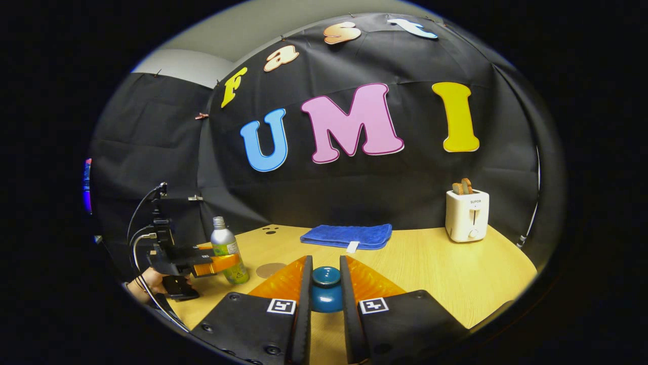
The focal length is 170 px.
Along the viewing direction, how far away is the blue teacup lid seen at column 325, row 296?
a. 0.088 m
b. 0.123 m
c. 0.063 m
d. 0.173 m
a
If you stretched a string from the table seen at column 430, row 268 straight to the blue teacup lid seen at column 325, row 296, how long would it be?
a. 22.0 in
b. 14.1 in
b
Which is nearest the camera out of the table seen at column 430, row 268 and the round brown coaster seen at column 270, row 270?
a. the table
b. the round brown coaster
a
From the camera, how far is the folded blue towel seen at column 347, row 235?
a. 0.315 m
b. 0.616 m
b
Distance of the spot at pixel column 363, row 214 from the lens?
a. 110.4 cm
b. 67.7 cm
b
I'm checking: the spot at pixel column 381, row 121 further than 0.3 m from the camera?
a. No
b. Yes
b
